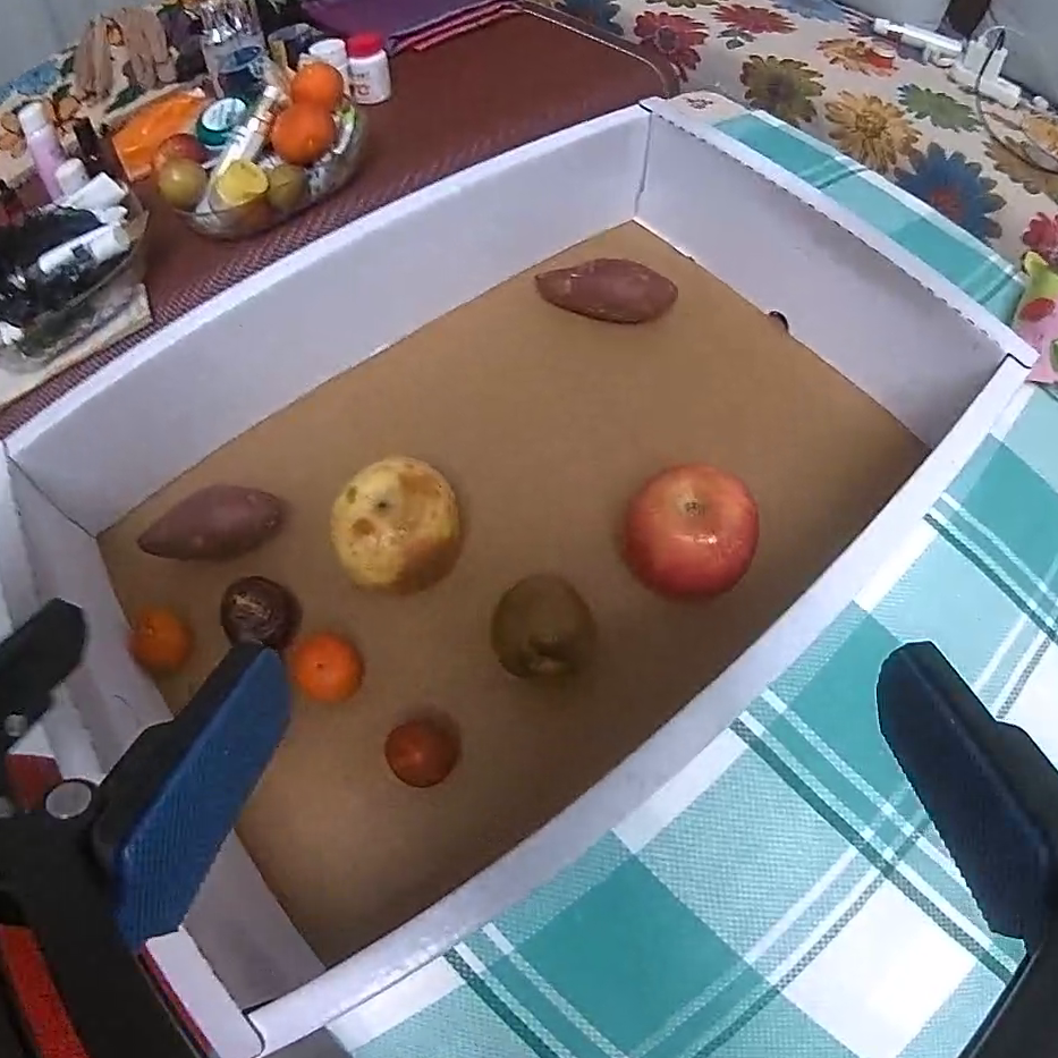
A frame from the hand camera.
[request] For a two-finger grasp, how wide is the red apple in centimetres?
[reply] A grasp on the red apple requires a jaw opening of about 6.4 centimetres.
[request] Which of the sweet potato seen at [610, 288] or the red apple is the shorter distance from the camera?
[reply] Weighing the sweet potato seen at [610, 288] against the red apple for camera distance, the nearer is the red apple.
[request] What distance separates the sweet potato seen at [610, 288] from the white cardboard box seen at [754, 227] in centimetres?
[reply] A straight line from the sweet potato seen at [610, 288] to the white cardboard box seen at [754, 227] would be 10.4 centimetres long.
